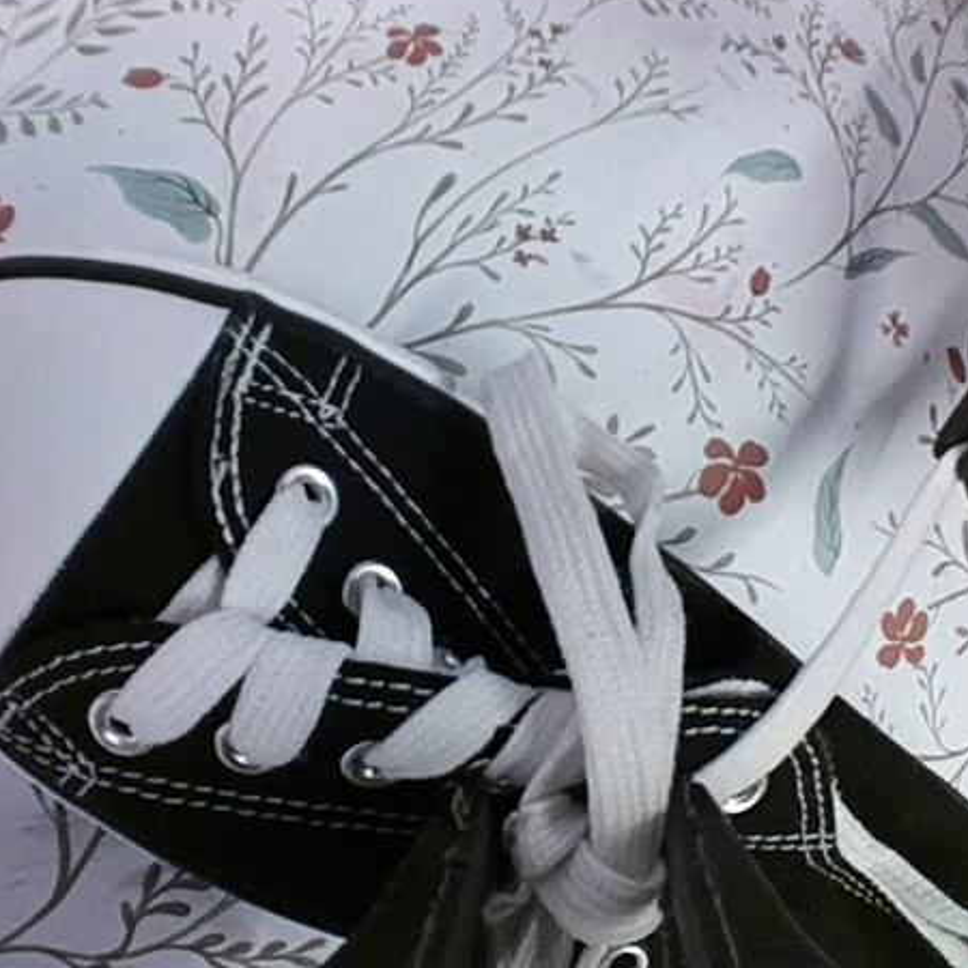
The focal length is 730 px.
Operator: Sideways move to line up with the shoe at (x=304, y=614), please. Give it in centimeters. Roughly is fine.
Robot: left: 4 centimeters
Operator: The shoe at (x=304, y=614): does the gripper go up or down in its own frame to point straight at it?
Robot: up
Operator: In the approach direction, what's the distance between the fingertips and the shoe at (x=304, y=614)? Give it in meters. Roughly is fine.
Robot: ~0.01 meters
